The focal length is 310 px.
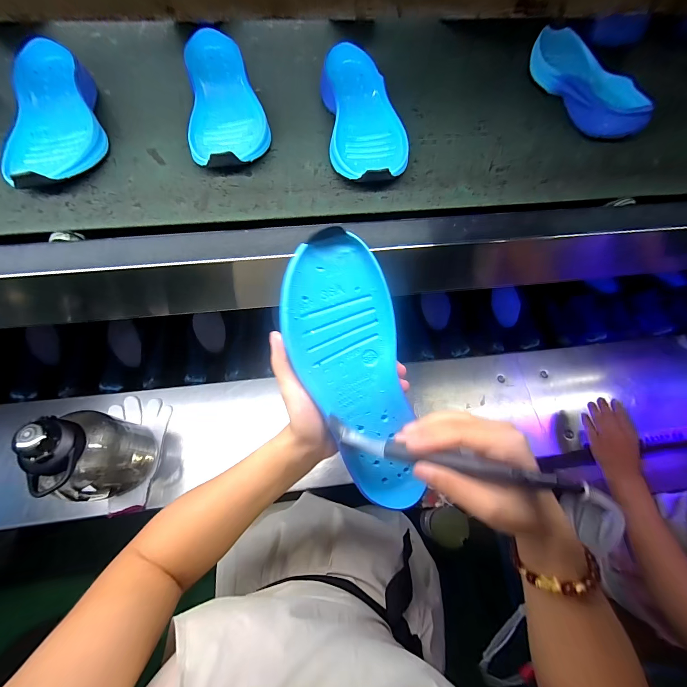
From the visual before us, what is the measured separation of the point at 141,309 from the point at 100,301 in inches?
3.25

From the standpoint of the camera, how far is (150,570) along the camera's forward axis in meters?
0.253

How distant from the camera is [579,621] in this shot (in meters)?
0.228

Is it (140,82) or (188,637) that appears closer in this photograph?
(188,637)

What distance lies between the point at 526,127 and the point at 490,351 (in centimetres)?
51.3

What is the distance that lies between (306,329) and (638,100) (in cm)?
53.6

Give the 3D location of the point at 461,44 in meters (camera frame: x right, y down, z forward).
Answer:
(0.202, -0.511, 0.530)

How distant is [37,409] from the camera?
62.5 cm

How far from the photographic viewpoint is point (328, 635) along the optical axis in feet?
0.714

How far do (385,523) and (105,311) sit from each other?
59.5 centimetres

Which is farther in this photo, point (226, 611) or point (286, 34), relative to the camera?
point (286, 34)

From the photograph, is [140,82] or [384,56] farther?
[384,56]

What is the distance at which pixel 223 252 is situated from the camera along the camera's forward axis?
0.320 m

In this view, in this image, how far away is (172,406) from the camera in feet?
2.113

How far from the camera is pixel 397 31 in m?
0.537

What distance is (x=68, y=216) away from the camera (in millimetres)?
338

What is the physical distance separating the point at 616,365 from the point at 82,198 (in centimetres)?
106.2

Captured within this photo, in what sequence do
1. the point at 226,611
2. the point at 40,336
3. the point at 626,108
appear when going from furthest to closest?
the point at 40,336 → the point at 626,108 → the point at 226,611

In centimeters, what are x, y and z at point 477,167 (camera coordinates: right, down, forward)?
(17.2, -22.6, 39.8)

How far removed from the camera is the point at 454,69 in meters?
0.511

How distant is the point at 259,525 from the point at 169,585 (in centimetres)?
20.6

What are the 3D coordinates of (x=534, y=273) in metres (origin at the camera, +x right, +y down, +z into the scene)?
(0.426, -0.157, 0.693)

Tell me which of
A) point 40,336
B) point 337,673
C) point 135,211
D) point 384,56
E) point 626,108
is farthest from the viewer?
point 40,336
